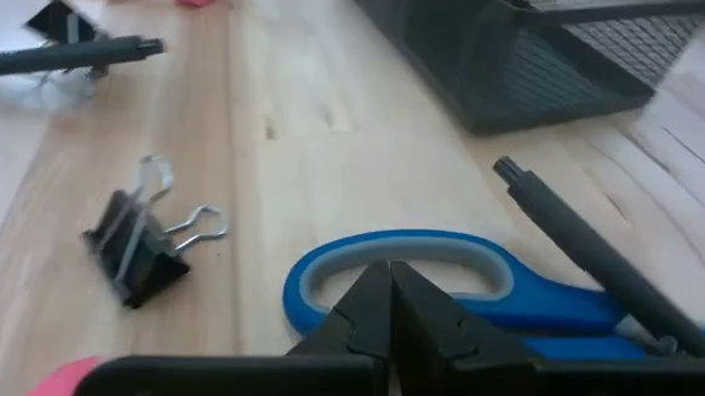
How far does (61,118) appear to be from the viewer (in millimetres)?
174

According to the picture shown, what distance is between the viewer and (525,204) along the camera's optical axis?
12.1cm

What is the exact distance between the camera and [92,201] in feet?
0.465

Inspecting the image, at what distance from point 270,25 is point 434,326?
228 millimetres

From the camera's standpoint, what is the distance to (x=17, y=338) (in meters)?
0.107

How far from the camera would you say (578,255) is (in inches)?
4.44

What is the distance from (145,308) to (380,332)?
8.2 centimetres

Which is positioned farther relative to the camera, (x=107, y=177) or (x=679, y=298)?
(x=107, y=177)

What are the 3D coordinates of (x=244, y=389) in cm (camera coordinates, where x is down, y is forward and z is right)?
(1.7, 3.5, -1.0)

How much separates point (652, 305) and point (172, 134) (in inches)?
7.02

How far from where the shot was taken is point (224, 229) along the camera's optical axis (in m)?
0.135

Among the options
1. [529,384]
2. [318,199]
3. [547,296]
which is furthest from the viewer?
[318,199]

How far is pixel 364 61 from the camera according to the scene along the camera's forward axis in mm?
218

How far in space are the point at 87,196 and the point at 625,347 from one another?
0.582 feet

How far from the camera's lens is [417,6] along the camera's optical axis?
20.7 cm

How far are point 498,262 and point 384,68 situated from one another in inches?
5.22

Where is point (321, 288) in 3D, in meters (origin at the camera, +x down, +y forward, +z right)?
(0.028, 0.121, -0.009)

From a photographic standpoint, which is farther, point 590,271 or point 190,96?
point 190,96

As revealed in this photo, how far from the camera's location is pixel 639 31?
0.532 feet

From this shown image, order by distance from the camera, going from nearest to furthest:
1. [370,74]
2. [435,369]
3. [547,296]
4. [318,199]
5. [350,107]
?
1. [435,369]
2. [547,296]
3. [318,199]
4. [350,107]
5. [370,74]

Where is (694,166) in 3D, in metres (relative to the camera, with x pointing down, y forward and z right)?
(-0.014, 0.170, 0.147)

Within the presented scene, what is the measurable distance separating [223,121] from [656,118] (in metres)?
0.206

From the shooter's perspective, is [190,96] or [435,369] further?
[190,96]
